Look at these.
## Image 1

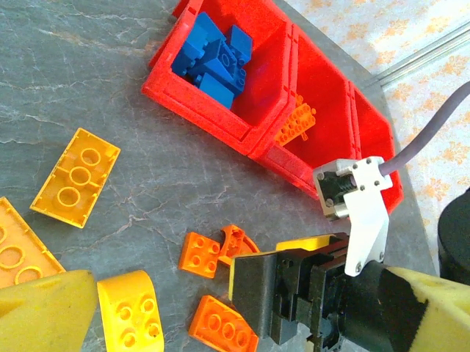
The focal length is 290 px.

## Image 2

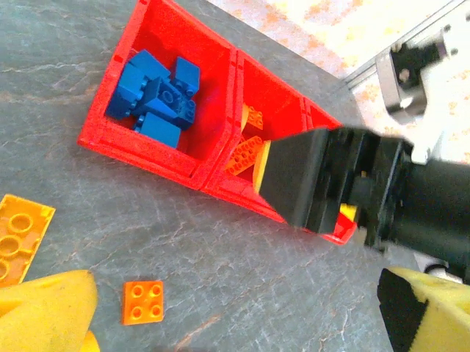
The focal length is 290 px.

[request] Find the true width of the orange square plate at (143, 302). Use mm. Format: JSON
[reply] {"result_mm": 33}
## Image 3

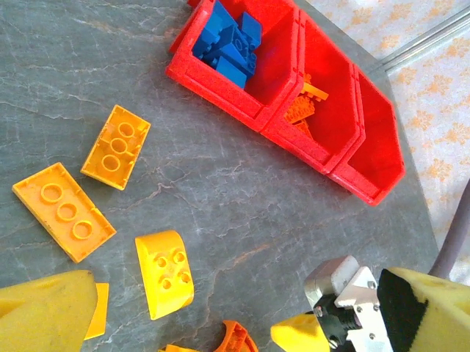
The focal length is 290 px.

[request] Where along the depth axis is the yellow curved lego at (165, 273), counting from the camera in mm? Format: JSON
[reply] {"result_mm": 215}
